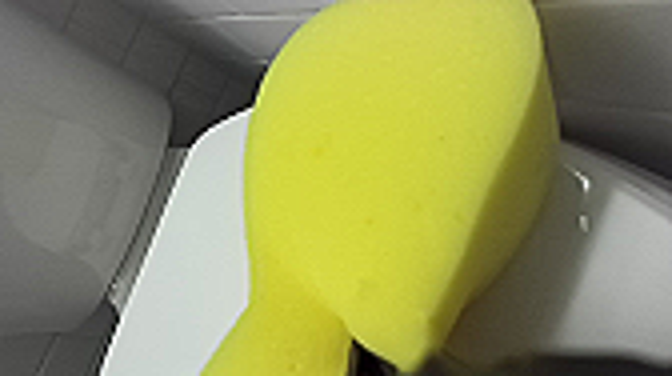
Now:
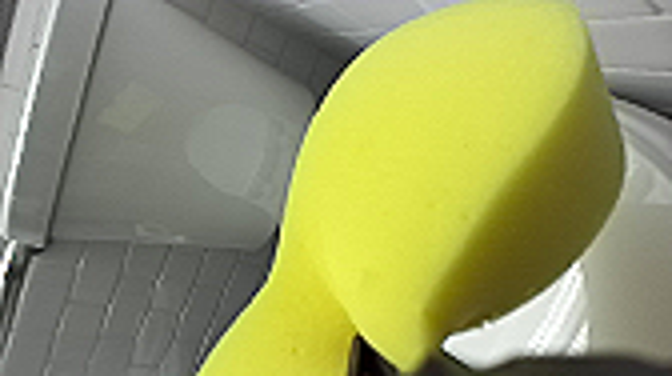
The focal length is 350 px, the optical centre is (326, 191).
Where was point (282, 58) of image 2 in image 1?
[129, 50]
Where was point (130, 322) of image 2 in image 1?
out of view
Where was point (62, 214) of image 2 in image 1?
out of view
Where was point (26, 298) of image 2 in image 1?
out of view
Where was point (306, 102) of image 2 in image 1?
[159, 116]
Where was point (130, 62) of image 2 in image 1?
out of view
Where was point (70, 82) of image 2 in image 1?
out of view
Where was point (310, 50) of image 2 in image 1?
[174, 45]
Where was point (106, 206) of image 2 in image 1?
out of view
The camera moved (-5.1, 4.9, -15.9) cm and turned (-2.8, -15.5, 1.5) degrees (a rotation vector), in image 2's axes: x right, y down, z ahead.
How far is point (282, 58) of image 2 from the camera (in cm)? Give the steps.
Same point in image 1: (129, 50)
Lens distortion: small
Without the rotation = (129, 50) rotated by (2.8, 15.5, -1.5) degrees = (234, 49)
Disparity in x = 234 - 282 = -48 px
Pixels from centre = 234 - 326 = -92 px
Depth = (focal length · move right - pixels from centre · move ahead) / disparity = (350 · (-5.1) - (-92) · (-15.9)) / (-48) = (-1785 - 1462.8) / (-48) = -3247.8 / (-48) = 67.7 cm
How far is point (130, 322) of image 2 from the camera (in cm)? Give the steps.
Same point in image 1: out of view, so can't triangulate
Depth by eye ≈ 77.5 cm
